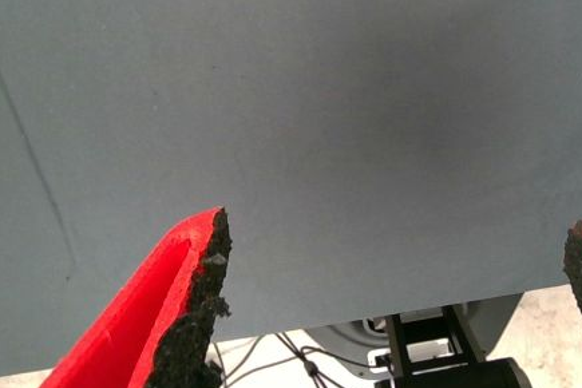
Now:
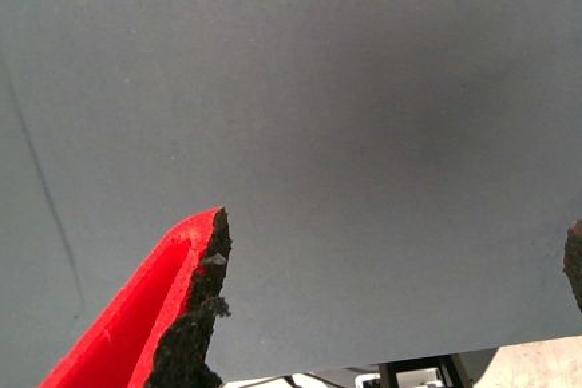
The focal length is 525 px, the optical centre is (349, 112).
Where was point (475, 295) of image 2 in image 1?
[475, 242]
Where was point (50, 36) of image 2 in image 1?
out of view
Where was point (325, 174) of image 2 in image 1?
[313, 119]
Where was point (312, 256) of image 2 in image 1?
[305, 206]
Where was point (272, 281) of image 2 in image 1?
[265, 234]
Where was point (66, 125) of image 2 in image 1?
[44, 77]
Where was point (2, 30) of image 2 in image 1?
out of view
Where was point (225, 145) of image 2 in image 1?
[208, 92]
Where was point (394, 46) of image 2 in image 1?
out of view
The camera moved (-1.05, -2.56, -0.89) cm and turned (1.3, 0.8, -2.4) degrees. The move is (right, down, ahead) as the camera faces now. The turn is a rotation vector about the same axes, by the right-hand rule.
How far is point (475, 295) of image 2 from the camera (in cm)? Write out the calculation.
In image 1: (475, 242)
Lens distortion: small
With the camera's turn undone = (475, 242) rotated by (-1.3, -0.8, 2.4) degrees = (462, 259)
Disparity in y = 259 - 295 = -36 px
Pixels from centre = 259 - 112 = 147 px
Depth = (focal length * move down - pixels from centre * move ahead) / disparity = (525 * (-2.56) - 147 * (-0.89)) / (-36) = (-1344 - (-130.83)) / (-36) = -1213.17 / (-36) = 33.7 cm
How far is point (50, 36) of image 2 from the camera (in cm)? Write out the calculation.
In image 1: out of view, so can't triangulate
Depth by eye: about 26.2 cm
